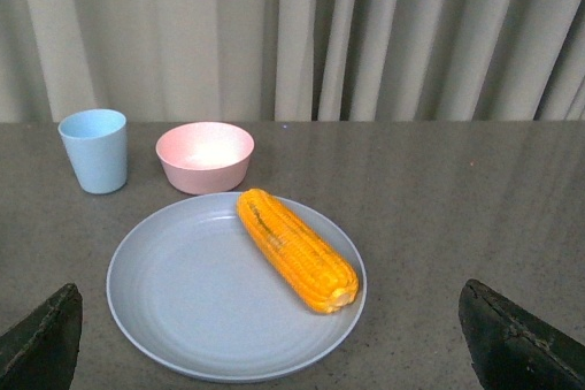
The up/down move of the end effector in its own frame that lines it up with the plate seen at column 208, row 307 is 0.216 m down.
Measured along the approach axis, the fingertips are short of the plate seen at column 208, row 307 by 0.218 m.
